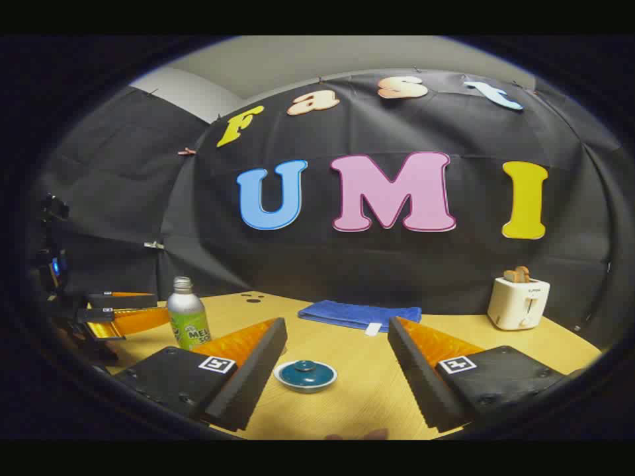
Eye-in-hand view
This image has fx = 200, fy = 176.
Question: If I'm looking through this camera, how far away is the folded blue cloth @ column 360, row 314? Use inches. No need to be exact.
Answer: 23

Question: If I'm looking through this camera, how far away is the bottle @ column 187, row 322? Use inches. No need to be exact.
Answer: 9

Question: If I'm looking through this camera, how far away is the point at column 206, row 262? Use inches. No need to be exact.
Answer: 34

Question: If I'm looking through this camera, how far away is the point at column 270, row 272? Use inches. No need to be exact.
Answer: 31

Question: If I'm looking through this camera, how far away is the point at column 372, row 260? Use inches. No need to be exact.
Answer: 23

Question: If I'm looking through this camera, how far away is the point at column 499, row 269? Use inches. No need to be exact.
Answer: 15

